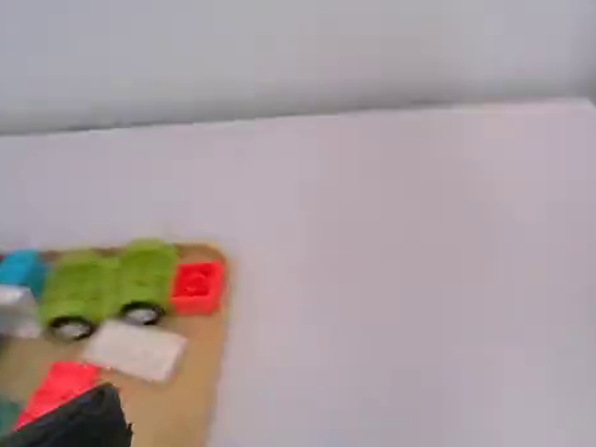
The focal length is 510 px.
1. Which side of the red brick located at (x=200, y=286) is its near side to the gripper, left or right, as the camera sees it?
right
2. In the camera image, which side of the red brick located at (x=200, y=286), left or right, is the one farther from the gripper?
left
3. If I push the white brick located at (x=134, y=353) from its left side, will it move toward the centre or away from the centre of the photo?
toward the centre
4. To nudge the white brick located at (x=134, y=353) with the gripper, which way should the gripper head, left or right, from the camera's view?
left
